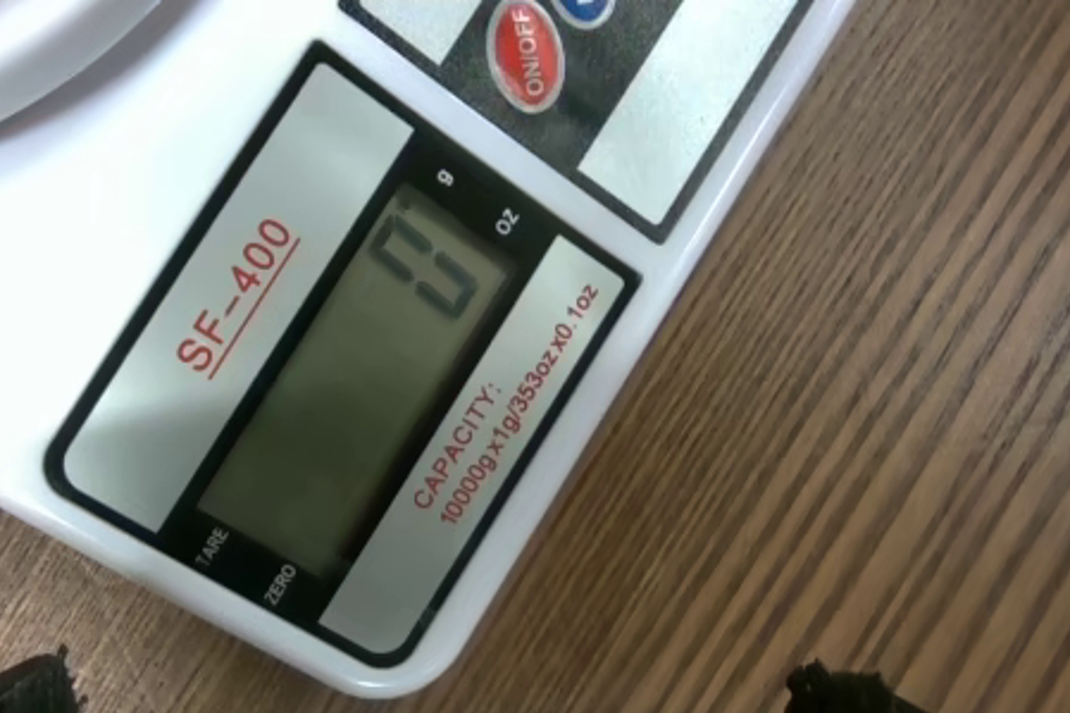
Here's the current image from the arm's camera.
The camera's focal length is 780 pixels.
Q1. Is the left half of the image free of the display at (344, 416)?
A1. no

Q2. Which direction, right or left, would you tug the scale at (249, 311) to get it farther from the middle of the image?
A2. left

